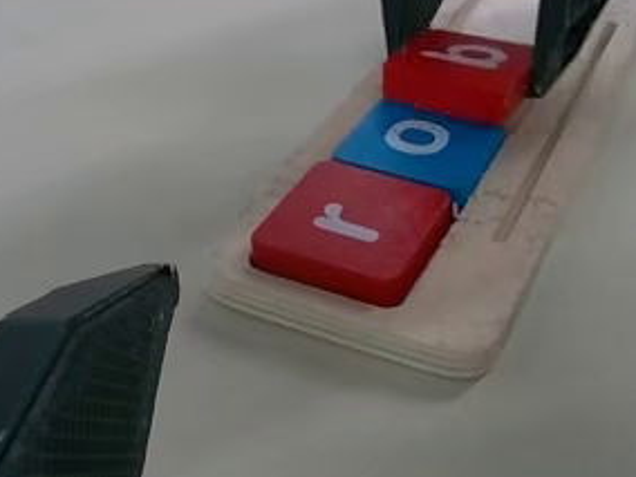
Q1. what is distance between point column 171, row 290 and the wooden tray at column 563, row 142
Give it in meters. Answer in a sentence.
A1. I get 0.108 meters.

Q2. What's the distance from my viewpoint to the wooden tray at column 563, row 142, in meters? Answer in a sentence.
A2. The camera is 0.184 meters from the wooden tray at column 563, row 142.

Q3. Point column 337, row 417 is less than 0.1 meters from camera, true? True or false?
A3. False

